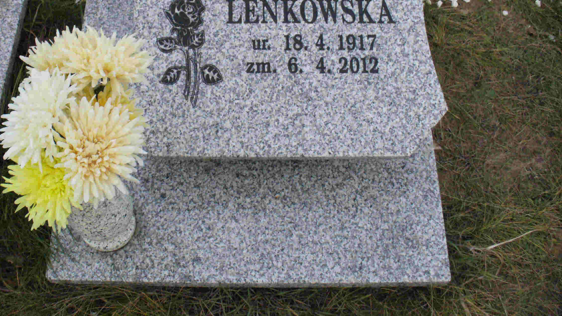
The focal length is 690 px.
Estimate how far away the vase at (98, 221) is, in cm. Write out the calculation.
Endpoints: (68, 222), (136, 222)
True size: about 12.6 cm
Size in pixels = 136 - 68 = 68 px
Depth = focal length * true size / size in pixels = 690 * 12.6 / 68 = 127.9 cm
